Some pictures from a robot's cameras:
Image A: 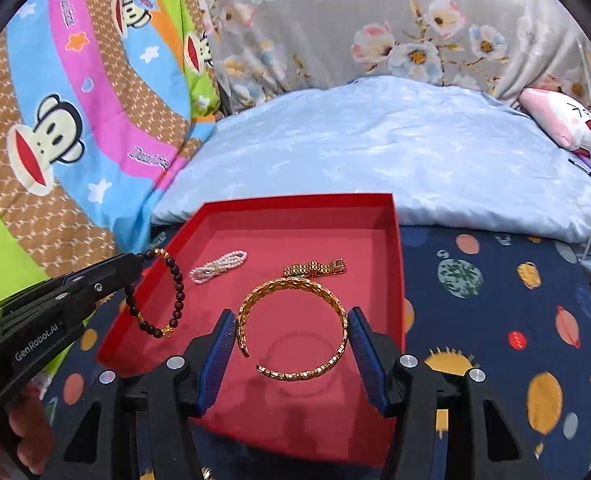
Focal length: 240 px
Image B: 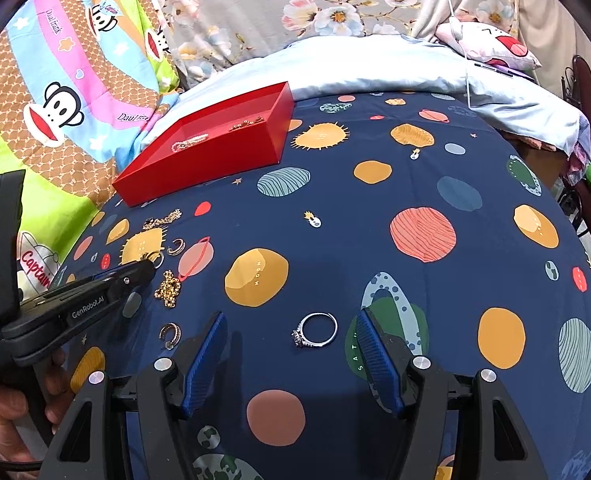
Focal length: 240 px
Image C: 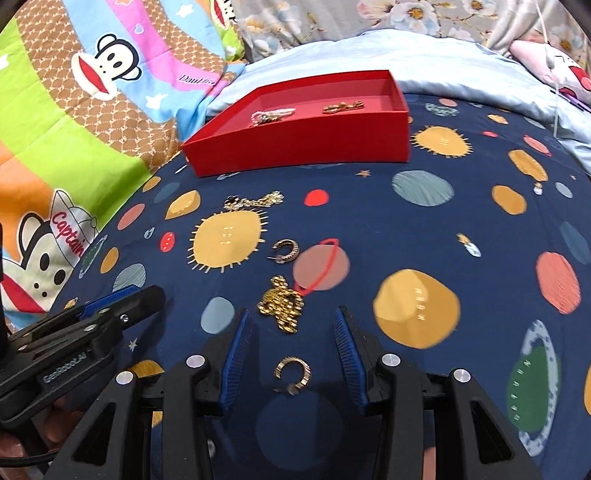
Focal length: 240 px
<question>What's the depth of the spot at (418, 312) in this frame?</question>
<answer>Looks like 0.114 metres.</answer>
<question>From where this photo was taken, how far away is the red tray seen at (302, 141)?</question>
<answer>0.211 metres, roughly.</answer>
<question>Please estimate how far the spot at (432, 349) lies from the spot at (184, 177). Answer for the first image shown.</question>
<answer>It's about 0.480 metres.</answer>
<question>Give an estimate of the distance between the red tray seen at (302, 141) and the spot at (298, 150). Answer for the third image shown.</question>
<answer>About 0.011 metres, straight-line.</answer>
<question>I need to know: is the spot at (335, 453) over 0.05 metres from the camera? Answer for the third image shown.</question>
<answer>Yes</answer>
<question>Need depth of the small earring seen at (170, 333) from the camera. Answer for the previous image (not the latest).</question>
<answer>Around 0.144 metres.</answer>
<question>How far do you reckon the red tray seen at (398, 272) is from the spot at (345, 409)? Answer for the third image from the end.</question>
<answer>Around 0.108 metres.</answer>
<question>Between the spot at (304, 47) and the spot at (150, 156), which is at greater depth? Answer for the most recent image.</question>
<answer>It's the spot at (304, 47).</answer>
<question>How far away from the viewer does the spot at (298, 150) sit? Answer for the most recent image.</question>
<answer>Somewhere near 0.220 metres.</answer>
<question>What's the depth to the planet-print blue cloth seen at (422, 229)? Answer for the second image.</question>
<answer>The planet-print blue cloth seen at (422, 229) sits about 0.150 metres away.</answer>
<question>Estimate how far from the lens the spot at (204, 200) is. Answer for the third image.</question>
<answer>I'd say 0.240 metres.</answer>
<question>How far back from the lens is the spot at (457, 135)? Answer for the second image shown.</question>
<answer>About 0.227 metres.</answer>
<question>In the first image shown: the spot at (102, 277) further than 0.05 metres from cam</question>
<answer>Yes</answer>
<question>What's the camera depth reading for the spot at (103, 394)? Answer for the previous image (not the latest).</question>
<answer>About 0.048 metres.</answer>
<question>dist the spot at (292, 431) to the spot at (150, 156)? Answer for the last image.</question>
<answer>Roughly 0.455 metres in a straight line.</answer>
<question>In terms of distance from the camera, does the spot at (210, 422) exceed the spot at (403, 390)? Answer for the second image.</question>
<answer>Yes</answer>
